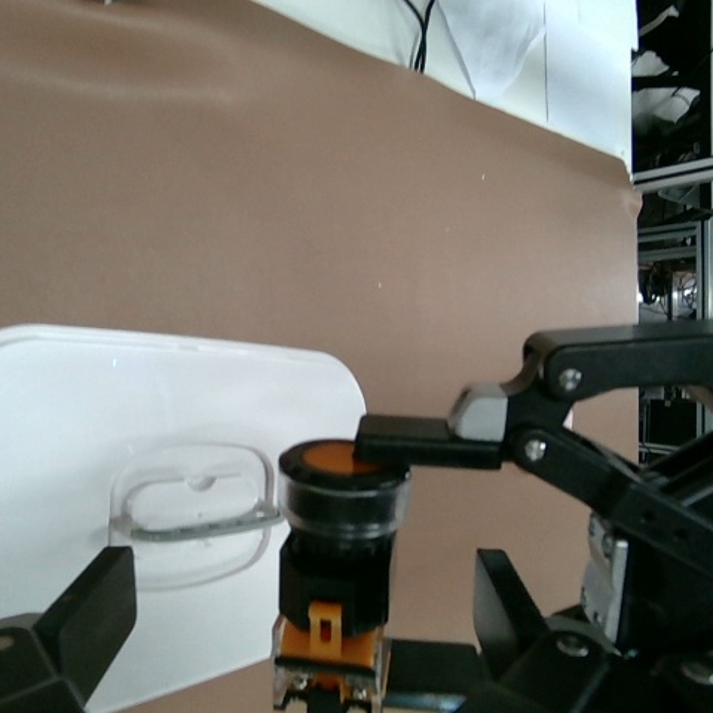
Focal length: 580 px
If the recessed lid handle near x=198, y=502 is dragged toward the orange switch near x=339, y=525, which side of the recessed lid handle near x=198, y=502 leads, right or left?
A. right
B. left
A.
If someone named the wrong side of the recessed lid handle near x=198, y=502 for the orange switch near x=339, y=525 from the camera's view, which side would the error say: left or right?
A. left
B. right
A.
